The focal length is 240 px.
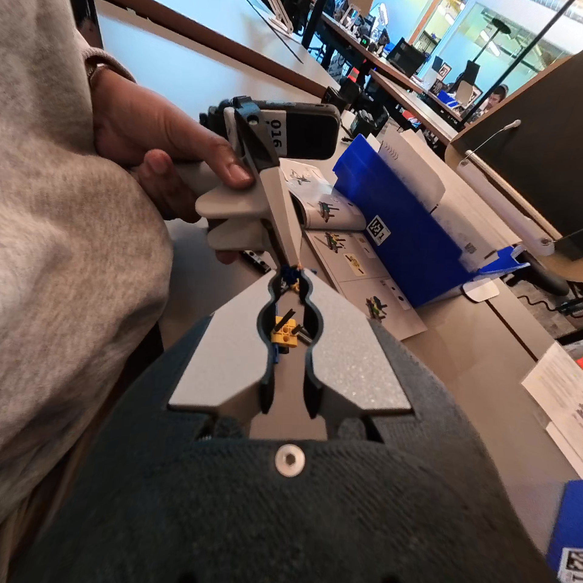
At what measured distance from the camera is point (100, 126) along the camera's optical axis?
16.6 cm

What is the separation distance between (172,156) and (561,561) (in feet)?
1.56

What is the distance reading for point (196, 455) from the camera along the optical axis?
5.1 centimetres

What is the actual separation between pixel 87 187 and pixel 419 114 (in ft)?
7.28

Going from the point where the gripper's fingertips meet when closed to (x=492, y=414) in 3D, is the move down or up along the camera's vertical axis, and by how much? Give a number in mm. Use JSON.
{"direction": "down", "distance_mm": 172}

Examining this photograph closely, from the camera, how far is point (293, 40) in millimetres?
1064

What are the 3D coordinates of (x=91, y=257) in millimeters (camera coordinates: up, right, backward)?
(18, -110, -134)

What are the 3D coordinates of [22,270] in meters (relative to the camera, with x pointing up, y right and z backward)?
(0.008, -0.104, -0.094)

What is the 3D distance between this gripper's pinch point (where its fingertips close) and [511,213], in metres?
0.43

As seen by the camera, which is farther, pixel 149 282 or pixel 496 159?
pixel 496 159

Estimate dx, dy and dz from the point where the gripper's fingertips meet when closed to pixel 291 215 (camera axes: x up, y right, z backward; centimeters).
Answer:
(3.3, 0.0, -0.1)

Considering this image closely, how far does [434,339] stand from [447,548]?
356 millimetres

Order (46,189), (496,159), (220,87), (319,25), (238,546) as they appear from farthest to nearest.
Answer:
(319,25), (220,87), (496,159), (46,189), (238,546)

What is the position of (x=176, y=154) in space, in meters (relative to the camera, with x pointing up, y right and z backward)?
(0.098, -0.082, -0.175)

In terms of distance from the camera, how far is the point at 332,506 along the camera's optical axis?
0.04 m

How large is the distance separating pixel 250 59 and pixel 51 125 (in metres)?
0.78

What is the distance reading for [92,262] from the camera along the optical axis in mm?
134

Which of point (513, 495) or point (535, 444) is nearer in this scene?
point (513, 495)

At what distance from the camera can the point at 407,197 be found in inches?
13.42

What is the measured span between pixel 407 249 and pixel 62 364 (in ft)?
1.25

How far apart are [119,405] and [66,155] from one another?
5.72 inches

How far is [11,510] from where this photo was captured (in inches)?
5.18

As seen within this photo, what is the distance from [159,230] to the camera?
0.18 m

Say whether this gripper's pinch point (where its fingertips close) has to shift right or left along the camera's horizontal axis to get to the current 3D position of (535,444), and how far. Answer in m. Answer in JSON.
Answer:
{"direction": "right", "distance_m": 0.316}

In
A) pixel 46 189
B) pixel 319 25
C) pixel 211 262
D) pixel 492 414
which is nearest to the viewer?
pixel 46 189

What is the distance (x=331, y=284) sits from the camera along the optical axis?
315 mm
